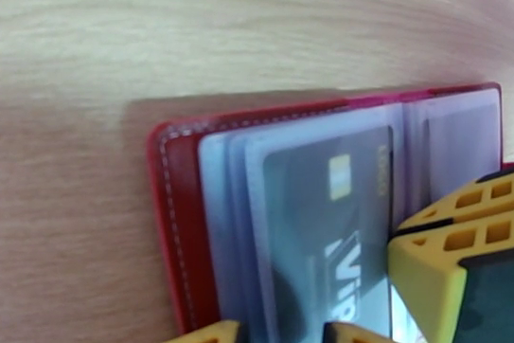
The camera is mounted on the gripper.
Would the claim 'the sleeves at <227, 223> sits to the left of the card at <322, 242> from the camera's view' be accurate? -> Yes.
Suppose a straight sweep across the picture passes the sleeves at <227, 223> and then the card at <322, 242>. Does it end on the left or right side? -> Right.
A hand reaching in from which edge of the photo is more likely to knock the open holder at <170, 223>, right or left? -> Left.
